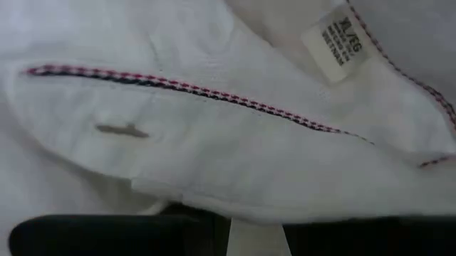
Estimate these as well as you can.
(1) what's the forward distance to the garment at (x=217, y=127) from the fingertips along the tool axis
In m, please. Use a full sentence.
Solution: Looking down the gripper's axis, the fingertips are behind the garment by 0.020 m.
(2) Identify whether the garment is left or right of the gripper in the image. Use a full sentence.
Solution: Aligning the TCP with the garment requires a shift to the left.
